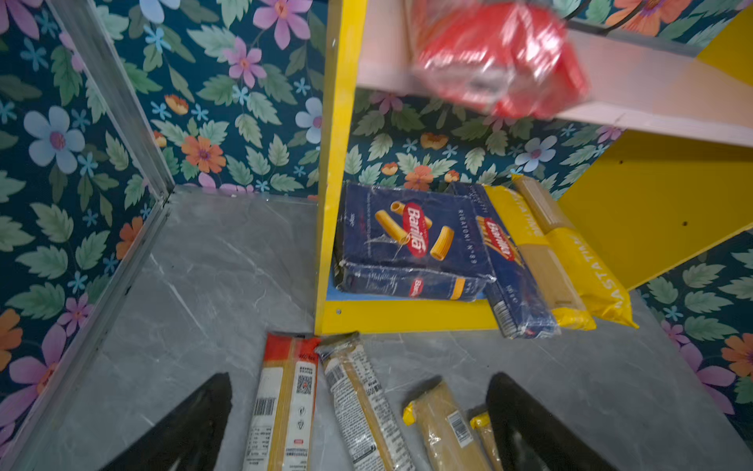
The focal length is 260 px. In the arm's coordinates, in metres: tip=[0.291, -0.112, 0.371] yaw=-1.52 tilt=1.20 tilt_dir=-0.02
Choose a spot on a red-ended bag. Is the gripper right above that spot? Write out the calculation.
Red-ended bag: pixel (495, 59)
Where the gripper would land: (312, 463)
Error right in the image ≈ 0.047 m
Error up in the image ≈ 0.106 m
Image right, in the arm's axes = (cos(yaw), sin(yaw)) = (cos(-1.52), sin(-1.52)) = (0.051, -0.999)
Image up, in the arm's axes = (-sin(yaw), cos(yaw)) = (0.999, 0.051)
Move = error right × image right + error up × image up = 0.047 × (0.051, -0.999) + 0.106 × (0.999, 0.051) = (0.108, -0.042) m
New position = tip + move = (0.291, -0.112) + (0.108, -0.042) = (0.399, -0.154) m
Length of the move = √(0.108² + (-0.042)²) = 0.116 m
Lined up (within 0.02 m)? 0.116 ≥ 0.02, so no
